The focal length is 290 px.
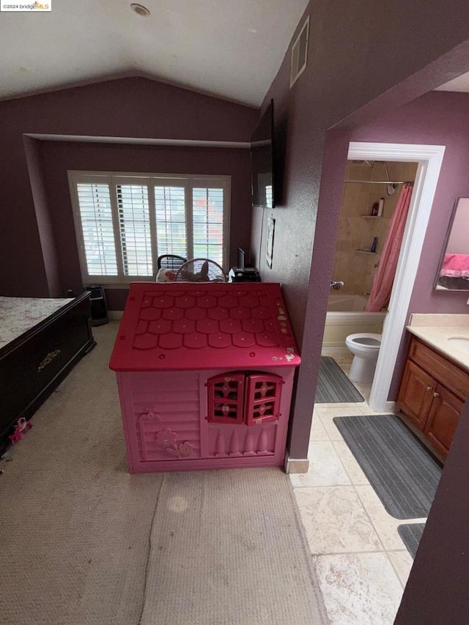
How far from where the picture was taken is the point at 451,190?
203 cm

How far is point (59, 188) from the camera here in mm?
3770

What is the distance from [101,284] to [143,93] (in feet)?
7.92

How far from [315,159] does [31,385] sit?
102 inches

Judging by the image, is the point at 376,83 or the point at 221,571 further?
the point at 221,571

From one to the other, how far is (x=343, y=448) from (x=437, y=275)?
147 cm

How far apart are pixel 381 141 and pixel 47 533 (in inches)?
118

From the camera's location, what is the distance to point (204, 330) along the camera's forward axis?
1.85 metres

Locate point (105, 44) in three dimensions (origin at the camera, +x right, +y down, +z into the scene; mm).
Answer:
(-1085, -2251, 2473)

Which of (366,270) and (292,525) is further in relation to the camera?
(366,270)

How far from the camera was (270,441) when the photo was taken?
195cm

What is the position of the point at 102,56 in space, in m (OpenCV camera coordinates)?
(-1.18, -2.29, 2.63)

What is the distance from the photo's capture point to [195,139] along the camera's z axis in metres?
3.37

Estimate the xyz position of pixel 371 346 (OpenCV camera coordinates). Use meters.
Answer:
(1.32, 0.33, 2.84)

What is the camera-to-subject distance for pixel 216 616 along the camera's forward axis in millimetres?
1272

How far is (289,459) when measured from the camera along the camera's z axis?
1.94 m

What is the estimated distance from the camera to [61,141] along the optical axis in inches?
141

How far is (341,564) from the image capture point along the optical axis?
1.47 m

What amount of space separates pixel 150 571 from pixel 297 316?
150cm

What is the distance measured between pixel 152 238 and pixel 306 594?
3.84m

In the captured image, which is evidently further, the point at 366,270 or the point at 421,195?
the point at 366,270

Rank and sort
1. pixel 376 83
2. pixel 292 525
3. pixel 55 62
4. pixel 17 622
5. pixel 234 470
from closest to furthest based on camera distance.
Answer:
1. pixel 376 83
2. pixel 17 622
3. pixel 292 525
4. pixel 234 470
5. pixel 55 62

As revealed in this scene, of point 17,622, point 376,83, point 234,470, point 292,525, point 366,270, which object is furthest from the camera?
point 366,270
